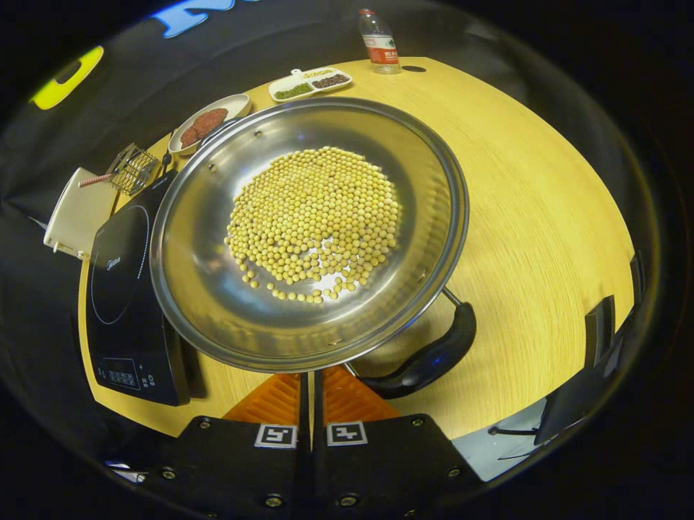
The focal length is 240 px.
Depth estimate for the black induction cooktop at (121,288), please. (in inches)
7.5 inches.

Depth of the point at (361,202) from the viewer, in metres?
0.194 metres.

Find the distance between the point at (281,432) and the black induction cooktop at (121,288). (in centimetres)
30.1 centimetres.

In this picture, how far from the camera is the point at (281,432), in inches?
2.3 inches.

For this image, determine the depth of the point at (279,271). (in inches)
7.3 inches.

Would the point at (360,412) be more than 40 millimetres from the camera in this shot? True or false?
True.

